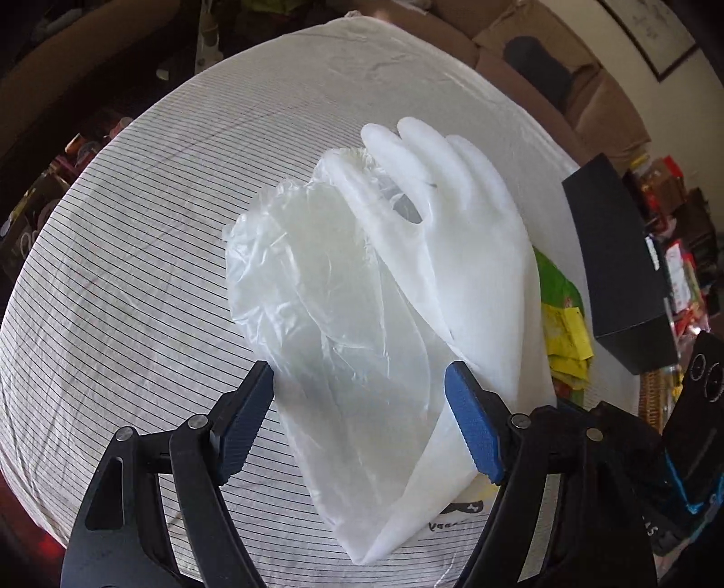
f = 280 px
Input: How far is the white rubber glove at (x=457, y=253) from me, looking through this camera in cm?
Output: The white rubber glove at (x=457, y=253) sits about 11.4 centimeters away.
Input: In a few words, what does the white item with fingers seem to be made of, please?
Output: Thin rubber or plastic
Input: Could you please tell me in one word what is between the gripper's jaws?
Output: Glove
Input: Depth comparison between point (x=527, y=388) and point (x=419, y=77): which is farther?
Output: Point (x=419, y=77), I'd say.
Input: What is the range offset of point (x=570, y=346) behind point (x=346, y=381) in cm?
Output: It's 7.7 centimeters farther away.
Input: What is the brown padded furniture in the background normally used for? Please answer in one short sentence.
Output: It is used for sitting on.
